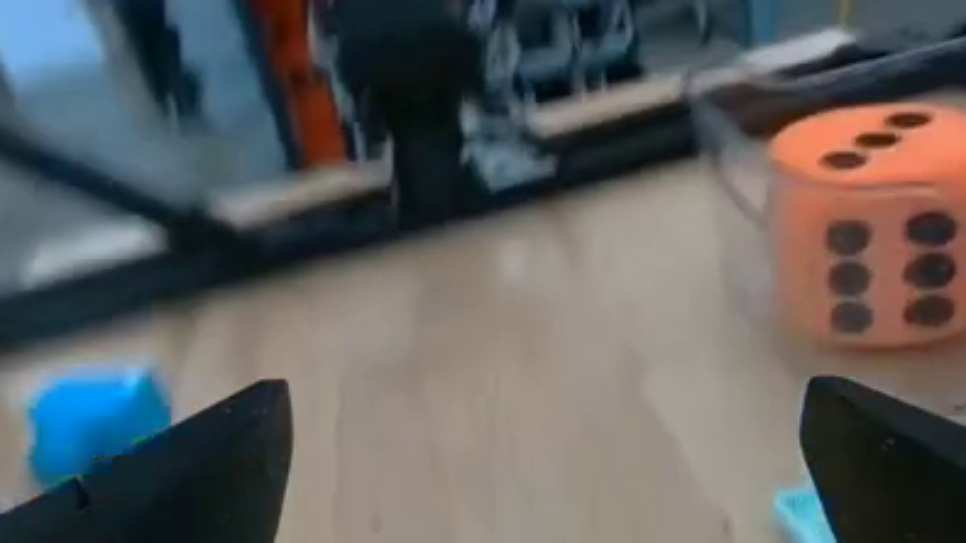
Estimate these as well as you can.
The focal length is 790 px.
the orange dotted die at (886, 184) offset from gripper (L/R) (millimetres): 142 to the right
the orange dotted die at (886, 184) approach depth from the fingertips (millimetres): 185
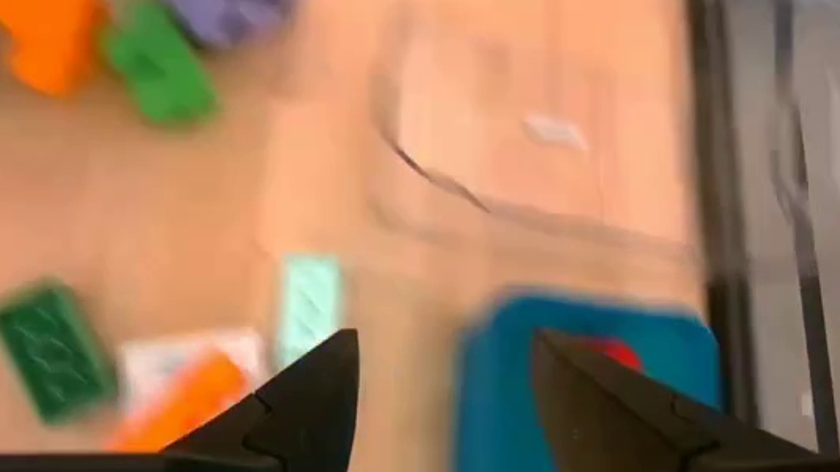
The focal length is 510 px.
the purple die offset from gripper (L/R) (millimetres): 98 to the left
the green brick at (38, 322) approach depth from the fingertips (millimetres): 117
